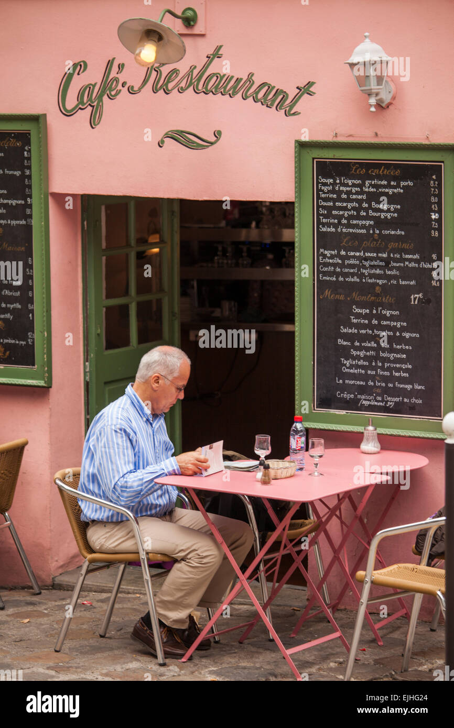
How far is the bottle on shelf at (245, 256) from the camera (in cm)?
2012.5
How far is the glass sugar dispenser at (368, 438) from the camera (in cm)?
1126.6
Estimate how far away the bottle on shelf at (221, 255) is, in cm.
2029.7
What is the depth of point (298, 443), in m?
10.875
